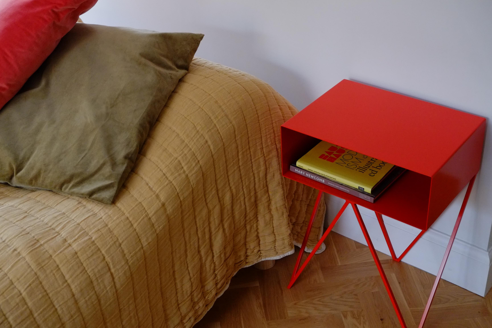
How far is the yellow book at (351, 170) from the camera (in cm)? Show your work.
Opposite edges: (296, 162), (394, 165)
True span ≈ 24.7 cm
Span in the image = √((394 - 296)² + (165 - 162)²) = 98 px
Focal length ≈ 450 px
Distance = focal length · true span / span in the image = 450 · 24.7 / 98 = 113.4 cm
